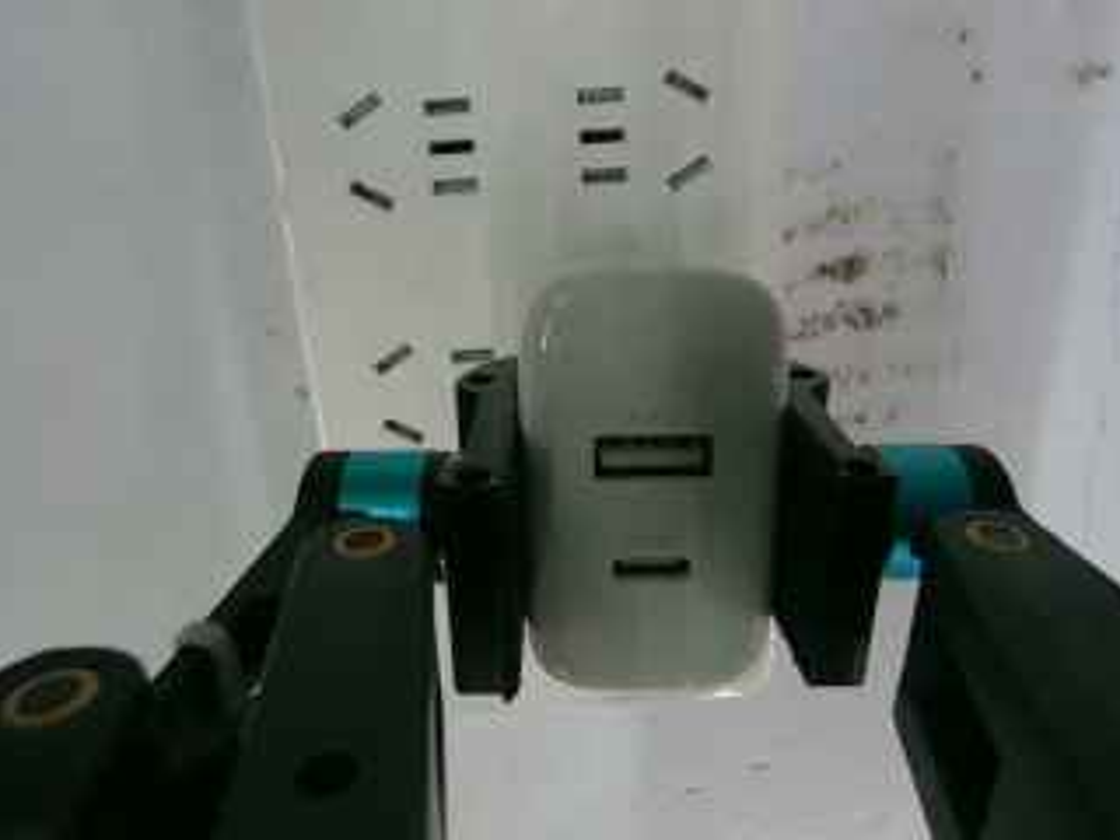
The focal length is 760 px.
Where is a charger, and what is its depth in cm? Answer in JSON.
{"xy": [649, 344], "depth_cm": 8.9}
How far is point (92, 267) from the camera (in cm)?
16.0
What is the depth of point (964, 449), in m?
0.093
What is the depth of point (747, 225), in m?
0.132
